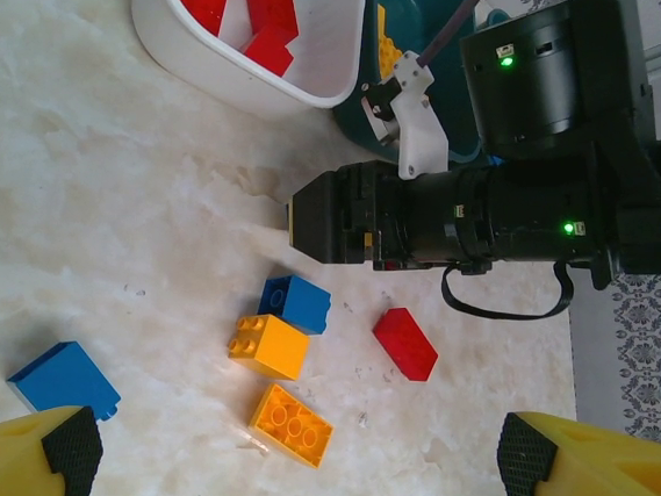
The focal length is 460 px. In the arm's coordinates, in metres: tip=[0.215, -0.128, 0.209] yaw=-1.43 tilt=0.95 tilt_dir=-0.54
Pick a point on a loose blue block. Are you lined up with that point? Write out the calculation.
Loose blue block: pixel (63, 381)
Going straight down, the gripper lands at: (66, 395)
Error right in the image: about -0.002 m
Error up in the image: about 0.006 m
Image right, in the arm's axes = (cos(yaw), sin(yaw)) = (cos(-1.43), sin(-1.43)) = (0.140, -0.990)
Image up, in the arm's axes = (-sin(yaw), cos(yaw)) = (0.990, 0.140)
Move = error right * image right + error up * image up = -0.002 * (0.140, -0.990) + 0.006 * (0.990, 0.140) = (0.006, 0.003) m
New position = tip + move = (0.215, -0.128) + (0.006, 0.003) = (0.221, -0.125) m
Length of the move = sqrt(0.006^2 + 0.003^2) = 0.007 m
Lined up (within 0.02 m)? 0.007 < 0.02, so yes
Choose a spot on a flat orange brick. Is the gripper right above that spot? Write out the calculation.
Flat orange brick: pixel (293, 424)
Going straight down, the gripper lands at: (66, 395)
Error right in the image: about 0.150 m
Error up in the image: about -0.023 m
Image right, in the arm's axes = (cos(yaw), sin(yaw)) = (cos(-1.43), sin(-1.43)) = (0.140, -0.990)
Image up, in the arm's axes = (-sin(yaw), cos(yaw)) = (0.990, 0.140)
Move = error right * image right + error up * image up = 0.150 * (0.140, -0.990) + (-0.023) * (0.990, 0.140) = (-0.002, -0.152) m
New position = tip + move = (0.215, -0.128) + (-0.002, -0.152) = (0.213, -0.280) m
Length of the move = sqrt((-0.002)^2 + (-0.152)^2) = 0.152 m
Lined up (within 0.02 m)? 0.152 >= 0.02, so no
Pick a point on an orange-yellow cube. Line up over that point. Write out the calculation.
Orange-yellow cube: pixel (270, 346)
Going straight down, the gripper lands at: (66, 395)
Error right in the image: about 0.119 m
Error up in the image: about 0.028 m
Image right, in the arm's axes = (cos(yaw), sin(yaw)) = (cos(-1.43), sin(-1.43)) = (0.140, -0.990)
Image up, in the arm's axes = (-sin(yaw), cos(yaw)) = (0.990, 0.140)
Move = error right * image right + error up * image up = 0.119 * (0.140, -0.990) + 0.028 * (0.990, 0.140) = (0.044, -0.114) m
New position = tip + move = (0.215, -0.128) + (0.044, -0.114) = (0.259, -0.242) m
Length of the move = sqrt(0.044^2 + (-0.114)^2) = 0.122 m
Lined up already (within 0.02 m)? 0.122 >= 0.02, so no
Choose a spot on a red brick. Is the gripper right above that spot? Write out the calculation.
Red brick: pixel (404, 344)
Going straight down, the gripper lands at: (66, 395)
Error right in the image: about 0.272 m
Error up in the image: about 0.037 m
Image right, in the arm's axes = (cos(yaw), sin(yaw)) = (cos(-1.43), sin(-1.43)) = (0.140, -0.990)
Image up, in the arm's axes = (-sin(yaw), cos(yaw)) = (0.990, 0.140)
Move = error right * image right + error up * image up = 0.272 * (0.140, -0.990) + 0.037 * (0.990, 0.140) = (0.075, -0.264) m
New position = tip + move = (0.215, -0.128) + (0.075, -0.264) = (0.290, -0.392) m
Length of the move = sqrt(0.075^2 + (-0.264)^2) = 0.274 m
Lined up (within 0.02 m)? 0.274 >= 0.02, so no
